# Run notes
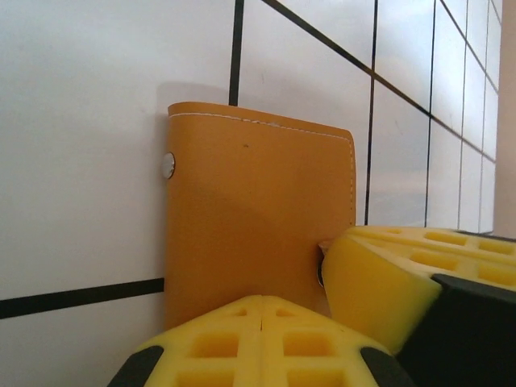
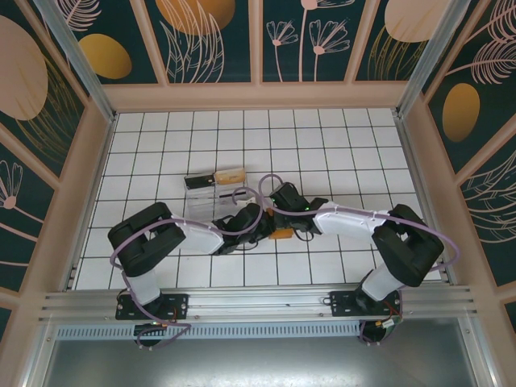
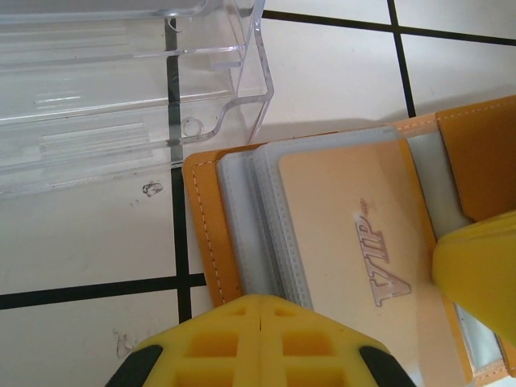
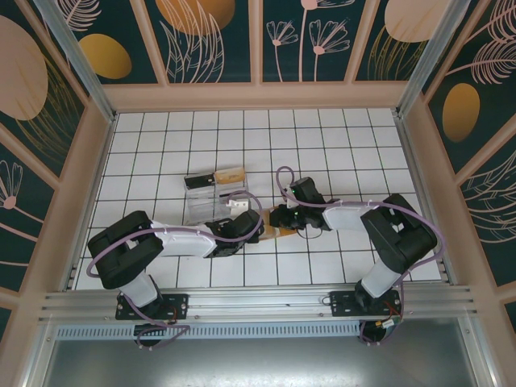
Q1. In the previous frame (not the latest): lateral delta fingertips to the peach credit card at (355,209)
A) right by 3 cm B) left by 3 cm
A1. A

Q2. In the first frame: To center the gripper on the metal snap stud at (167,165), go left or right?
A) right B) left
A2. B

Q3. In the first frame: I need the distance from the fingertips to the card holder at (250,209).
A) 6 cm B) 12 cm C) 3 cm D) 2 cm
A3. C

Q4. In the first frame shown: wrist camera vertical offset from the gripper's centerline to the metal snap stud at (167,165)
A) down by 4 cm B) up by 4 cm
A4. B

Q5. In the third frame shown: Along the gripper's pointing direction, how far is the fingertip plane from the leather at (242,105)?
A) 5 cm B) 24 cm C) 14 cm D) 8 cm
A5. A

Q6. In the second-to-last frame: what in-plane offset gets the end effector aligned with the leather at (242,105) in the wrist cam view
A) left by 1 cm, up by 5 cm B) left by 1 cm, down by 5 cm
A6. A

